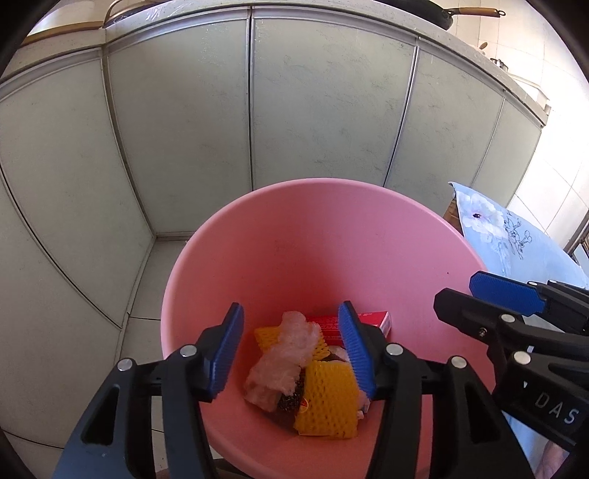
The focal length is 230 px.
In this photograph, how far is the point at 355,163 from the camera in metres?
0.583

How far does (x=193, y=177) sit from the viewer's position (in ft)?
1.878

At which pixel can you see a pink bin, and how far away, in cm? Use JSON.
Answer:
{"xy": [280, 236], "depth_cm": 20.6}

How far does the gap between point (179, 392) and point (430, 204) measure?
0.872m

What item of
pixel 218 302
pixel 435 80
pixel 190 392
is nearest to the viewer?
pixel 190 392

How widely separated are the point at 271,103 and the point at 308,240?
1.332ft

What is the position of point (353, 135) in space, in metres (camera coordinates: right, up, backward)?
(0.157, 0.297, -0.519)

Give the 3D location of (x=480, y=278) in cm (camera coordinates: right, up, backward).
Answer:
(12.7, -1.9, -11.4)

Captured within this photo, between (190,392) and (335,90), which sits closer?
(190,392)

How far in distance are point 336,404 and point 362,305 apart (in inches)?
5.05

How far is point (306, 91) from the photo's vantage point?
0.429 meters

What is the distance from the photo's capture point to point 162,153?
499mm

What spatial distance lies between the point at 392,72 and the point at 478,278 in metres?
0.533

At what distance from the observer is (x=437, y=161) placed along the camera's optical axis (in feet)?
1.875

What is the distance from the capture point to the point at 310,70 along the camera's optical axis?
1.278 feet

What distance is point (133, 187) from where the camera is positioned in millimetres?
554

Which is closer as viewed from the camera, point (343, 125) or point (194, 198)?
point (343, 125)

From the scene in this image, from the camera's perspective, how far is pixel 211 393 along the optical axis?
6.1 cm
